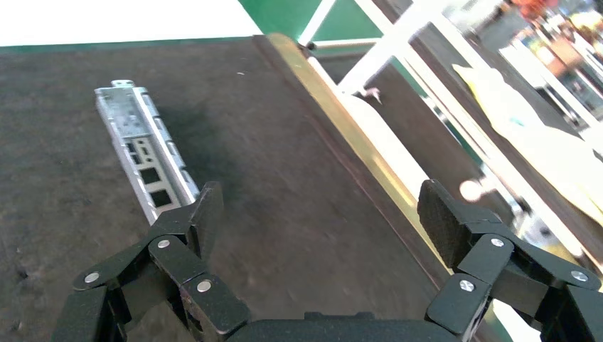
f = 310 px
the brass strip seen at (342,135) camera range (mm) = 409
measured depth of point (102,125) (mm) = 254
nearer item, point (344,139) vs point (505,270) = point (505,270)
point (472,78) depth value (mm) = 876
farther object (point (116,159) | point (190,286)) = point (116,159)
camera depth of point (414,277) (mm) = 369
